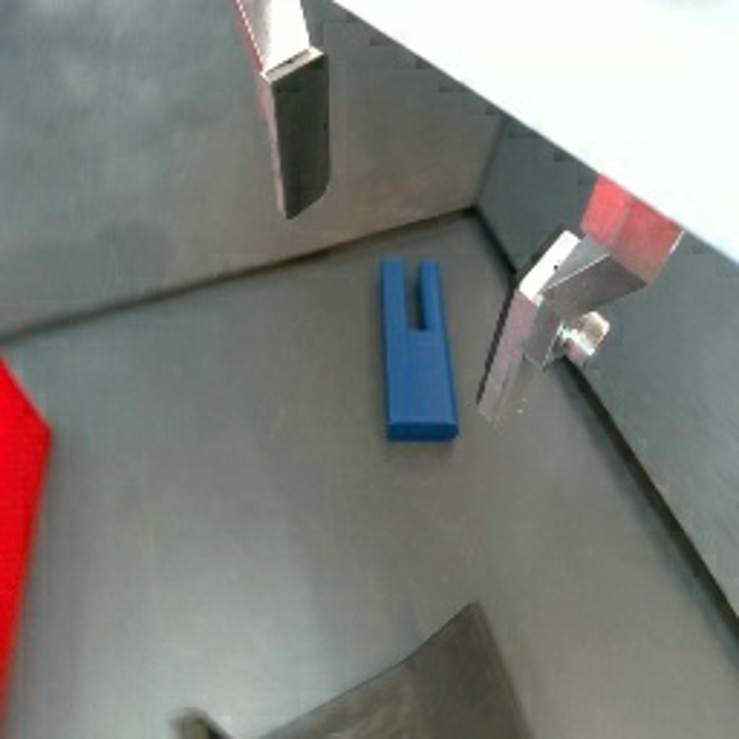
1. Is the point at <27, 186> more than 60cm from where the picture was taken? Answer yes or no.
no
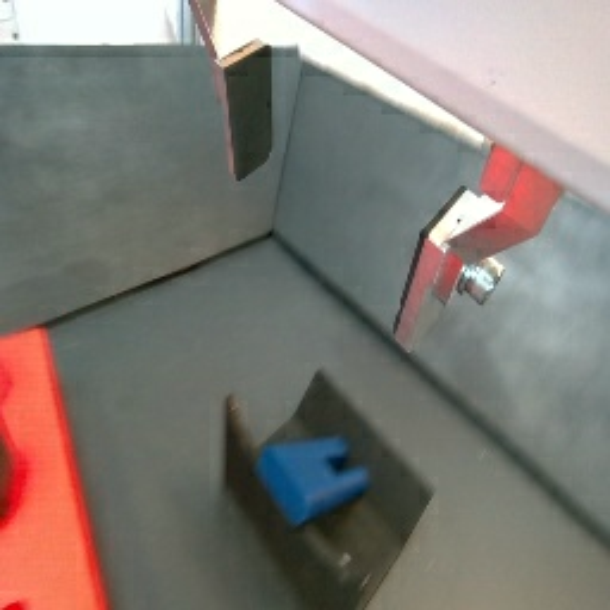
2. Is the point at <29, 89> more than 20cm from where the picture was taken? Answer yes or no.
yes
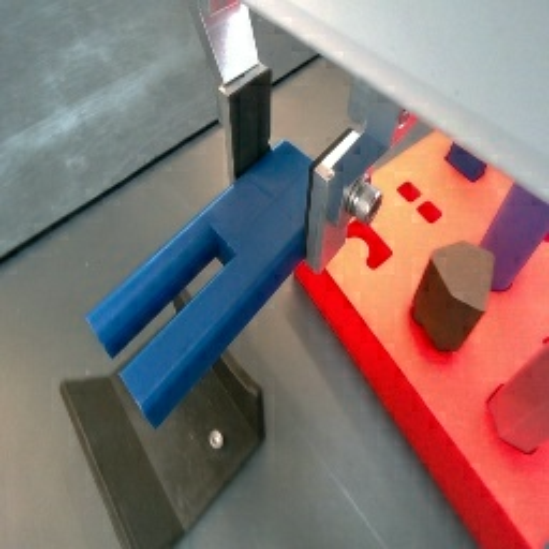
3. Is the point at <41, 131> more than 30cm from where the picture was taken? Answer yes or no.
yes
